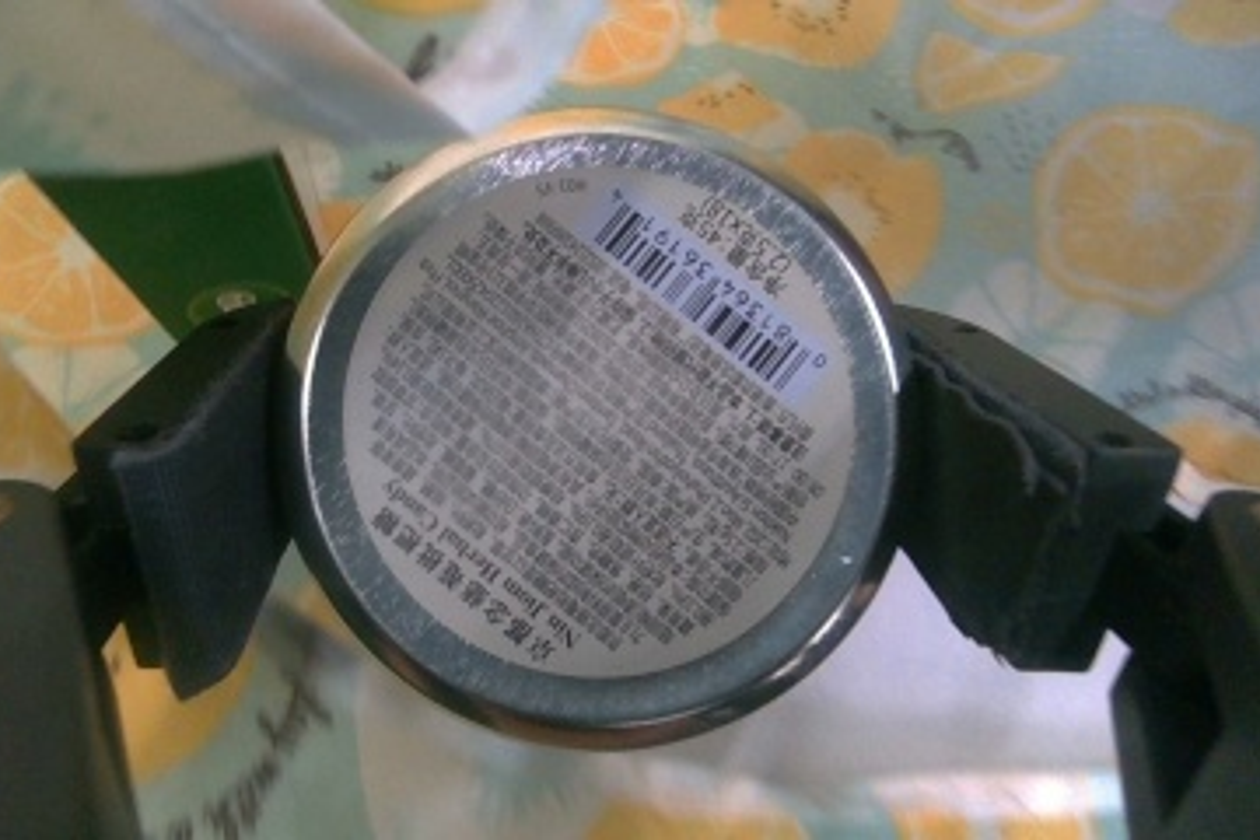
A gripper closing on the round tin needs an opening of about 2.4 inches.
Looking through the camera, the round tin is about 2.9 inches away.
